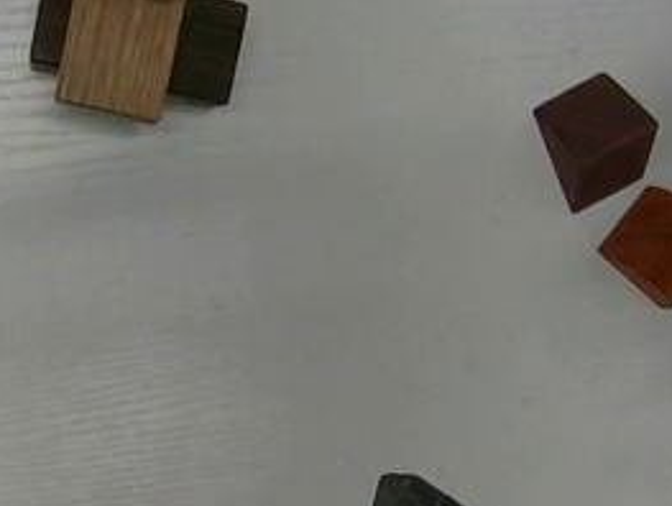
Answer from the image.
Q: Give me the depth of the spot at (269, 402). I need it in inches. Digits only.
A: 13.6
Q: please estimate depth for the spot at (522, 93)
I need it in inches. Digits only.
A: 14.3
Q: Work out how far the spot at (256, 284) is from the camera's viewpoint. I need it in inches. Digits only.
A: 13.4
Q: please estimate depth for the spot at (517, 108)
I need it in inches. Digits only.
A: 14.2
